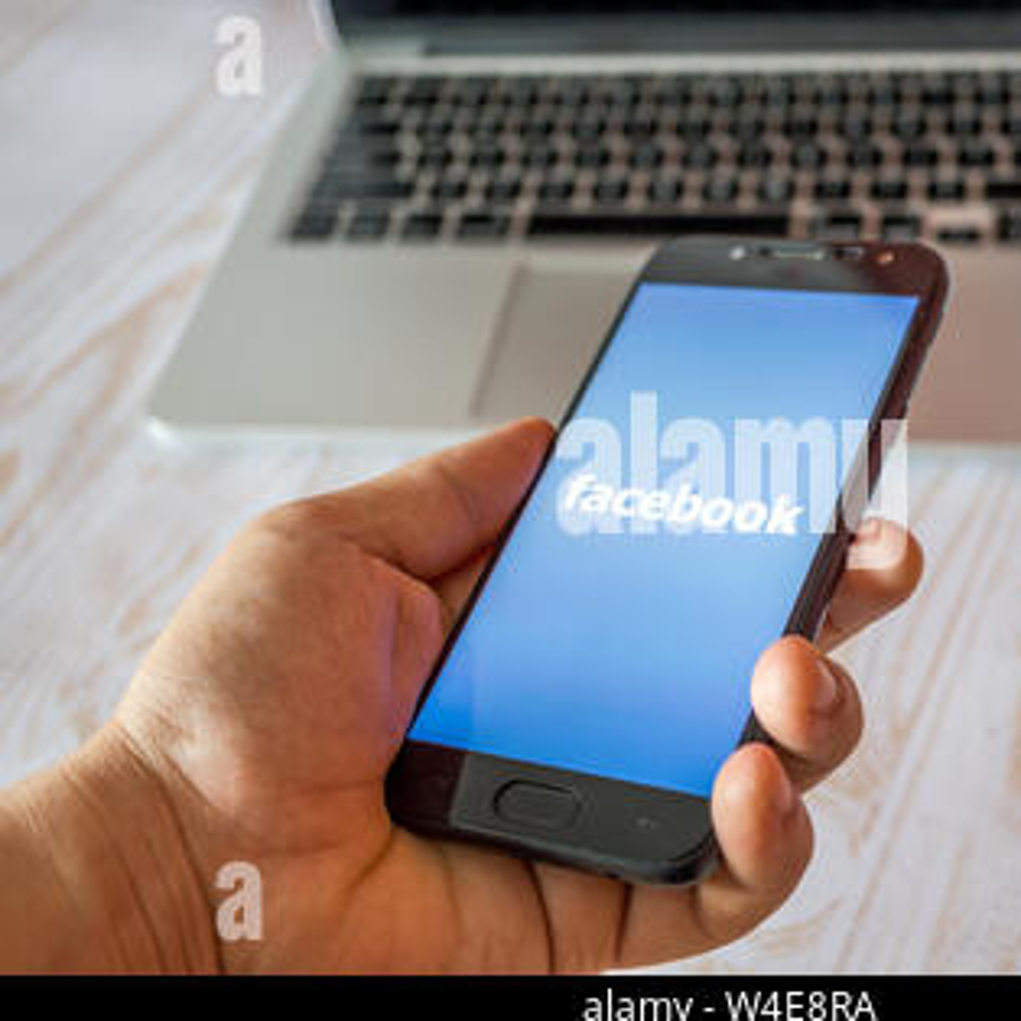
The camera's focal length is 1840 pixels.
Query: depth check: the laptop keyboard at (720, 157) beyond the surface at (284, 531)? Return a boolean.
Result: true
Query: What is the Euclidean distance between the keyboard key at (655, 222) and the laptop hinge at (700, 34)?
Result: My estimate is 10.2 centimeters.
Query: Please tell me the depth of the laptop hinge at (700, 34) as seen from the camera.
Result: Its depth is about 70.0 centimeters.
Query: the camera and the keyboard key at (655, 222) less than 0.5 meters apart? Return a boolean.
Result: false
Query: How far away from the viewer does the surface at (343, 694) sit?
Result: Looks like 49.9 centimeters.
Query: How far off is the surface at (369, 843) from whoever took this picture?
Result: 49.0 centimeters from the camera.
